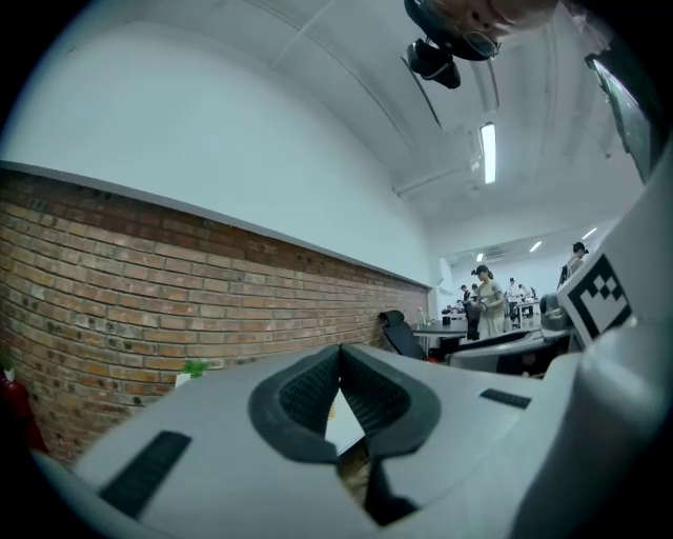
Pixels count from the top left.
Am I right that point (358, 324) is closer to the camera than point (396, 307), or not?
Yes.

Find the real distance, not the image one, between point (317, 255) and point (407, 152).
2.12 meters.

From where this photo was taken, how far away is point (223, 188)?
0.55 meters.

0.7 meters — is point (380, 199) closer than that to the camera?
No.

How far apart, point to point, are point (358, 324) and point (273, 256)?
0.86 meters.

